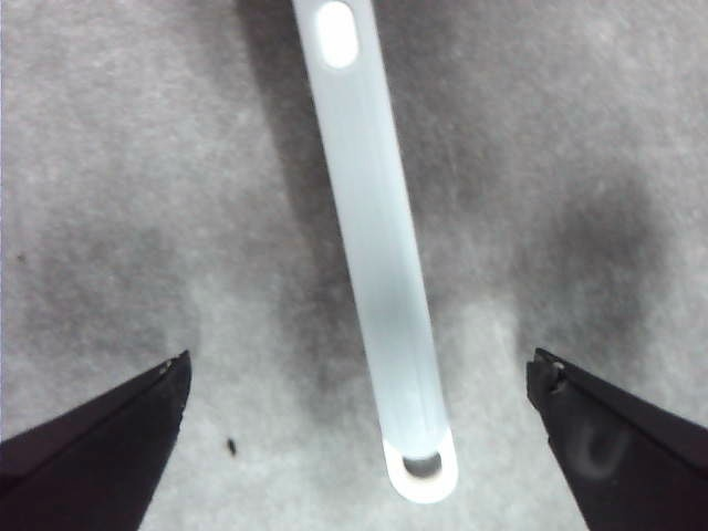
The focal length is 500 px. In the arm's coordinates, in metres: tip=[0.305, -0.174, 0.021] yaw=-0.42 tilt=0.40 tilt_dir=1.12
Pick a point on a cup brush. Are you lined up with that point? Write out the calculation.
Cup brush: at (376, 267)
Going straight down, the gripper lands at: (362, 367)
Gap right in the picture: about 0.003 m
Gap up in the picture: about 0.027 m
Picture right, in the arm's axes = (cos(yaw), sin(yaw)) = (cos(-0.42), sin(-0.42)) = (0.913, -0.408)
Picture up, in the arm's axes = (-sin(yaw), cos(yaw)) = (0.408, 0.913)
Move = gap right * picture right + gap up * picture up = 0.003 * (0.913, -0.408) + 0.027 * (0.408, 0.913) = (0.014, 0.023) m
New position = tip + move = (0.305, -0.174) + (0.014, 0.023) = (0.319, -0.151) m
Length of the move = sqrt(0.014^2 + 0.023^2) = 0.027 m
Lined up (within 0.02 m)? 0.027 >= 0.02, so no
